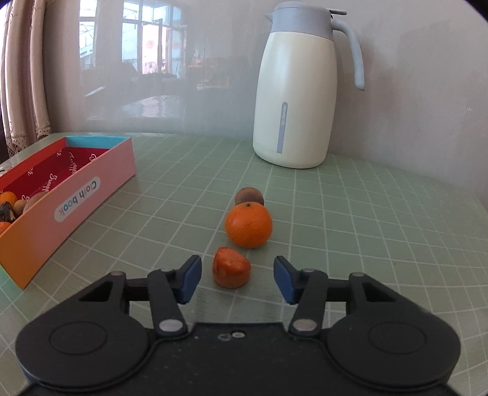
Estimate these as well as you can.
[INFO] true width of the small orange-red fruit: 0.028 m.
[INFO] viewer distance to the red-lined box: 0.204 m.
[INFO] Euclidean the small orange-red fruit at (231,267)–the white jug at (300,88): 0.254 m.
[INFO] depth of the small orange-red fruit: 0.156 m.
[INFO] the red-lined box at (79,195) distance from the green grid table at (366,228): 0.322 m.
